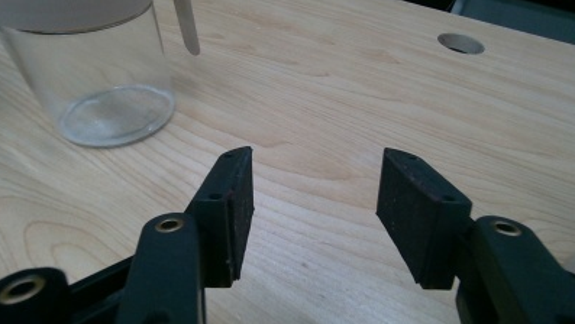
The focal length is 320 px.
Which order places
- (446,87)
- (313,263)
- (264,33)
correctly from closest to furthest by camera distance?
(313,263)
(446,87)
(264,33)

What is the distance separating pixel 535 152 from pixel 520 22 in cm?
139.0

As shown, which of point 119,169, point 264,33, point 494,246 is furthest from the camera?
point 264,33

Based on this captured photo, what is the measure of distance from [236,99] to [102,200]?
0.117 m

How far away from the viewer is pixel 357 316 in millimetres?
138

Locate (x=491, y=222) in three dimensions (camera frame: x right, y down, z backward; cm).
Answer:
(4.5, 1.3, -6.9)

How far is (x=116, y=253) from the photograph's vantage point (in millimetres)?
151

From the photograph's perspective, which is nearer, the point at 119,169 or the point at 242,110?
the point at 119,169

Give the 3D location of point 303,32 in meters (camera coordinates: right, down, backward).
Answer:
(0.017, -0.136, -0.330)

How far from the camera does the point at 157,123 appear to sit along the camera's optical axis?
20.9 cm

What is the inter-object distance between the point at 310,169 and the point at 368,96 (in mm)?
98

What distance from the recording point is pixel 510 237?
64 mm

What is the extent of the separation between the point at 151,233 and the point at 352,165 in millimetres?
153

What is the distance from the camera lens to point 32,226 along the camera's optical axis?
0.159m

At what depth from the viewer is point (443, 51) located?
0.319m

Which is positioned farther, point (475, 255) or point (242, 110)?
point (242, 110)

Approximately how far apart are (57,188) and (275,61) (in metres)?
0.194

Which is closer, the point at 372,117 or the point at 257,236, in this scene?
the point at 257,236

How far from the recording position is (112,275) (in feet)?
0.211

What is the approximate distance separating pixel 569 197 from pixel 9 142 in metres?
0.352

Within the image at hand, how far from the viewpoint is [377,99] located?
0.255 metres

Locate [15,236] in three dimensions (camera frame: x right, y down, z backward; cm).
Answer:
(-13.3, 3.7, -15.5)

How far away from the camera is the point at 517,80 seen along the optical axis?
28.9 cm
